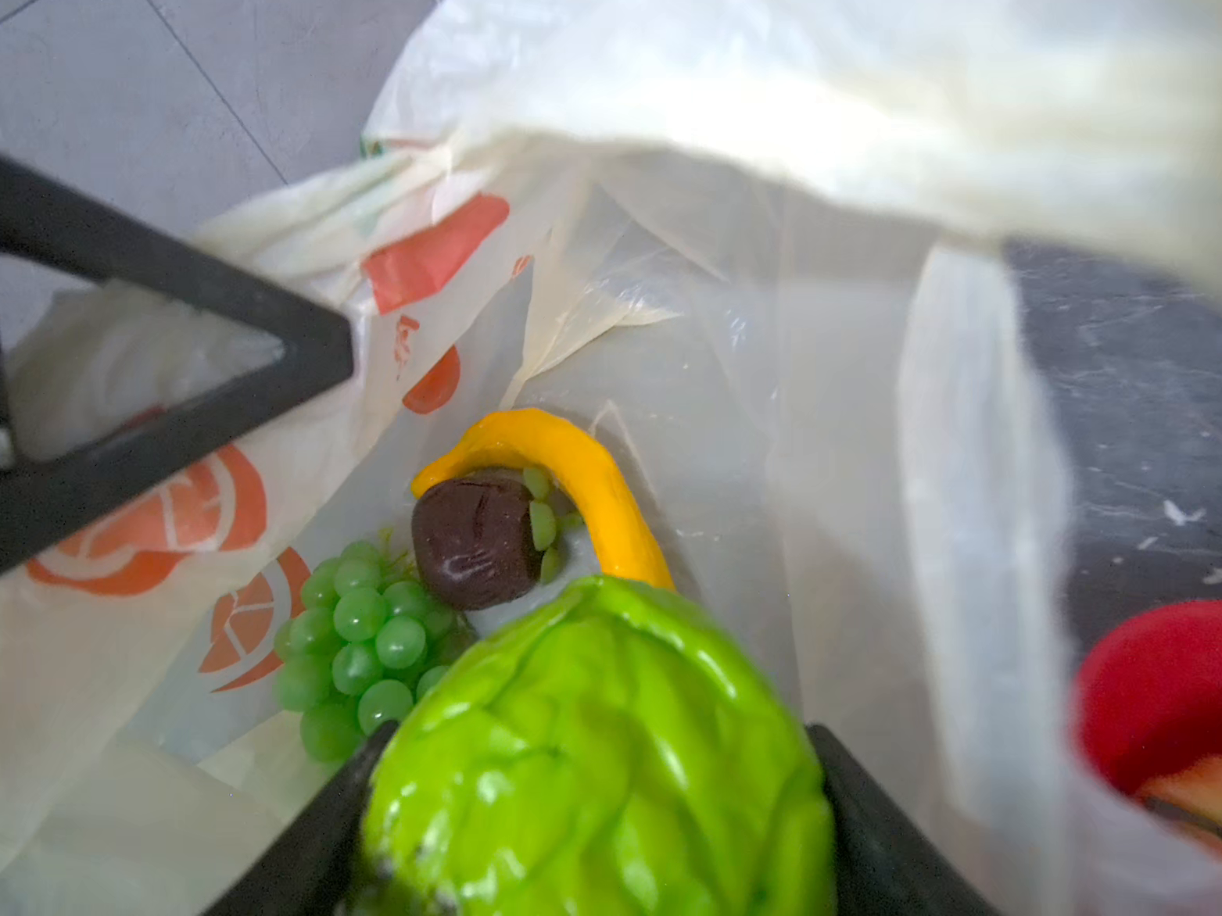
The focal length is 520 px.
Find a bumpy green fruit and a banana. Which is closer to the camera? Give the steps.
Bumpy green fruit: pixel (597, 750), depth: about 6.6 cm
Banana: pixel (607, 499), depth: about 23.5 cm
Compare the depths: 6.6 < 23.5
Answer: bumpy green fruit
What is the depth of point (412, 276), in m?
0.129
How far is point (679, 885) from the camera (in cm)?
6.1
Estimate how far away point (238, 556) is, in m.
0.131
